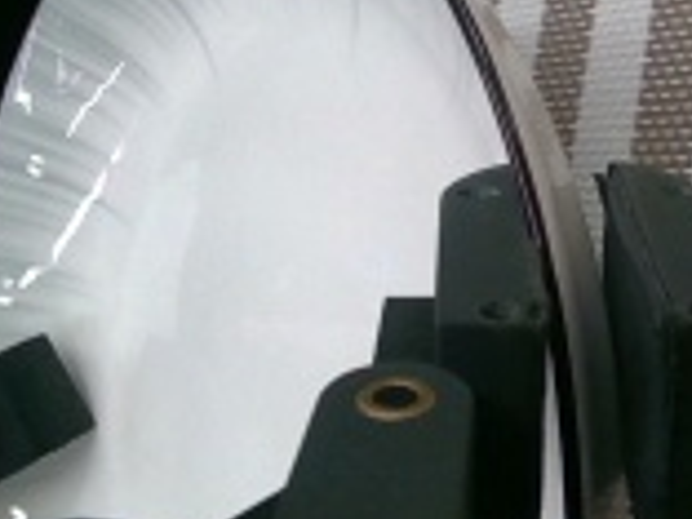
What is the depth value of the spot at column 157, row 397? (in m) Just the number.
0.211
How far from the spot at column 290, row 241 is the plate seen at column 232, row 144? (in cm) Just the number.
2.4
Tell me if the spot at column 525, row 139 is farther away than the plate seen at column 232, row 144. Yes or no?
no
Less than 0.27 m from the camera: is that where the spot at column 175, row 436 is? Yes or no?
yes
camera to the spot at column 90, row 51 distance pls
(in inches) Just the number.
7.9
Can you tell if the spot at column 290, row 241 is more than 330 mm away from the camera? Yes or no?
no
